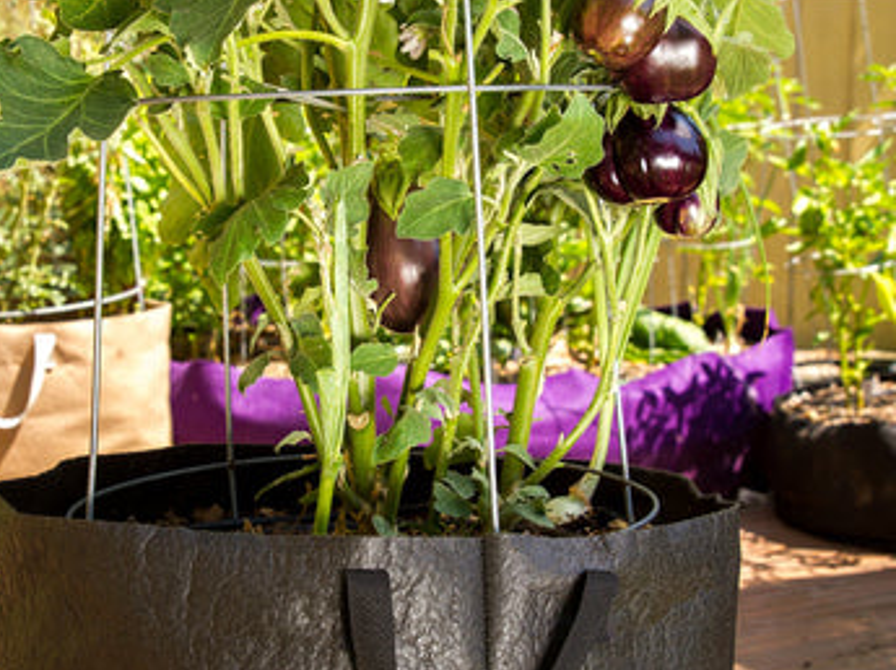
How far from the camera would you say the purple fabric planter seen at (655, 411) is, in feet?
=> 9.3
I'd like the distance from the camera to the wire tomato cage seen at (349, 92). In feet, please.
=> 5.0
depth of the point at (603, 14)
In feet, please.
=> 4.9
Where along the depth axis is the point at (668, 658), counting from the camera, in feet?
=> 5.1
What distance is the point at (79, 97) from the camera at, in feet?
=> 5.0
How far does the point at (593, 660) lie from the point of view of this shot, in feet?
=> 5.0
